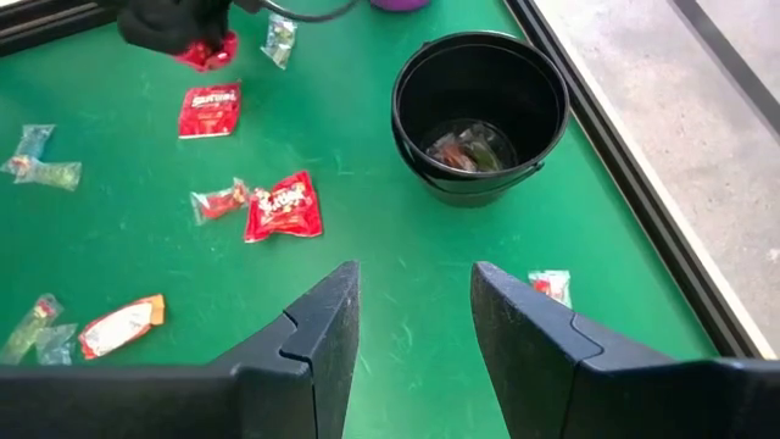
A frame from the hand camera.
The shiny red candy packet located at (283, 207), as compared with the black bucket located at (478, 78), is found further to the left in the image.
The black bucket located at (478, 78) is the target; the vertical direction the shiny red candy packet located at (283, 207) needs to travel in the image is up.
